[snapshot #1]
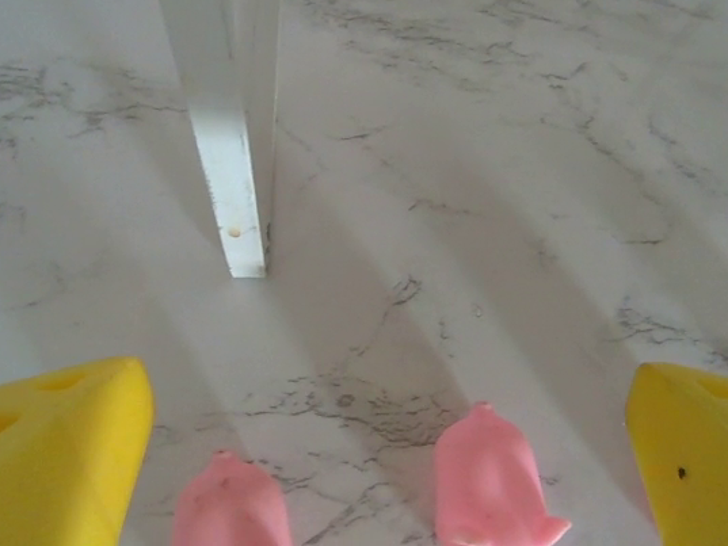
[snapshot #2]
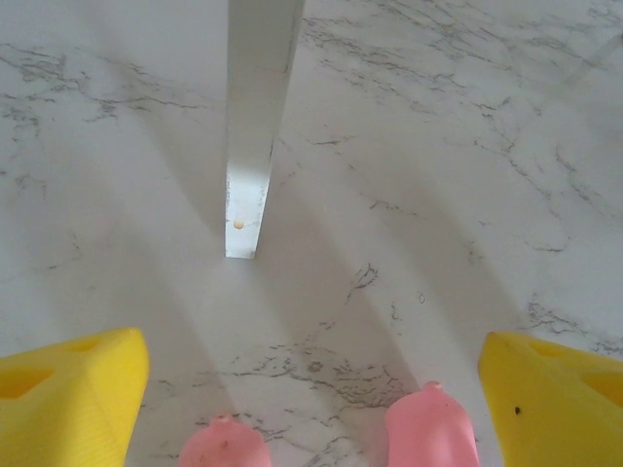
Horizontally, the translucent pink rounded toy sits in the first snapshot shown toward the left.
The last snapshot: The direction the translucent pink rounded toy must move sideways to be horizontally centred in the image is left.
